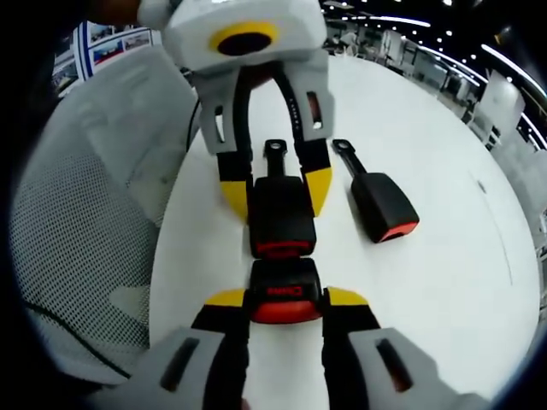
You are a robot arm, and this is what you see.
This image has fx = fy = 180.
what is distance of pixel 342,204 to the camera approximately 179 mm
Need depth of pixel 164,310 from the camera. approximately 115 mm
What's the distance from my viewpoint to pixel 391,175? approximately 208 mm
